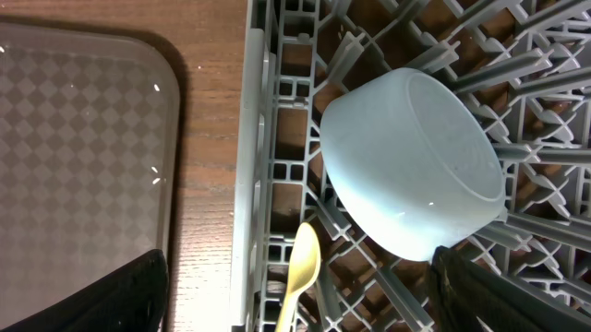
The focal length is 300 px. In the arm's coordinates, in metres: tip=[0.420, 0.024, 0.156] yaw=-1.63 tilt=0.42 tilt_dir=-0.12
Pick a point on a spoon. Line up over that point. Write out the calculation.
Spoon: pixel (305, 261)
Spot straight below the gripper: (287, 204)
Offset right in the image ≈ 0.013 m
Offset up in the image ≈ -0.039 m
Image right, in the arm's axes = (cos(yaw), sin(yaw)) = (cos(-1.63), sin(-1.63)) = (-0.059, -0.998)
Image up, in the arm's axes = (-sin(yaw), cos(yaw)) = (0.998, -0.059)
Move = offset right × image right + offset up × image up = 0.013 × (-0.059, -0.998) + (-0.039) × (0.998, -0.059) = (-0.040, -0.011) m
New position = tip + move = (0.420, 0.024) + (-0.040, -0.011) = (0.380, 0.013) m
Distance to move = √((-0.040)² + (-0.011)²) = 0.041 m
Already lined up (within 0.02 m)? 0.041 ≥ 0.02, so no
